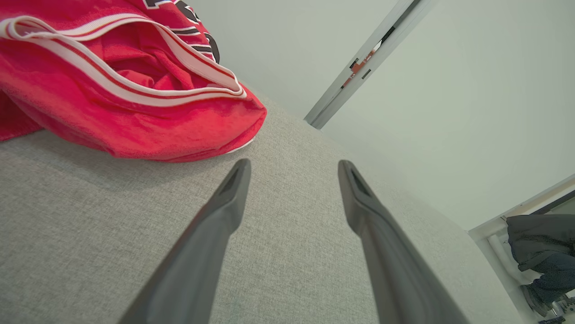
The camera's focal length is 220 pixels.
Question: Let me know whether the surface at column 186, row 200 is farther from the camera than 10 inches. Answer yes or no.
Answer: no

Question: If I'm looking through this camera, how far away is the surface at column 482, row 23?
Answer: about 22.3 inches

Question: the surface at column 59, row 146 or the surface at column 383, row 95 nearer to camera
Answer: the surface at column 59, row 146

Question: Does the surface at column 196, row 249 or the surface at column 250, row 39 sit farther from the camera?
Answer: the surface at column 250, row 39

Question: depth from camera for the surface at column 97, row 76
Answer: about 5.8 inches

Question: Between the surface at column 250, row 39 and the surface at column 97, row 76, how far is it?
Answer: about 22.4 inches

